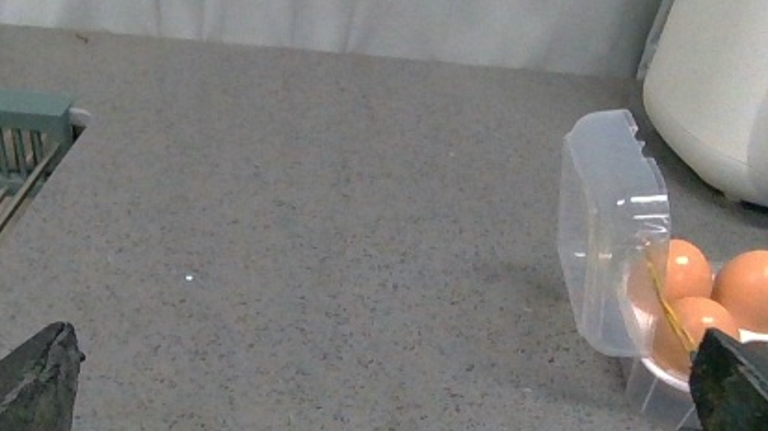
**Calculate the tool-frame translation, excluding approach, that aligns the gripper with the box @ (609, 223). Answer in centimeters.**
Right: 11.7 centimetres, down: 9.4 centimetres.

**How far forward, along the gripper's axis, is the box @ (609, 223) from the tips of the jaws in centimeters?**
Approx. 19.1 centimetres.

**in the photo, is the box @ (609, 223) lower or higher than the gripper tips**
Higher.

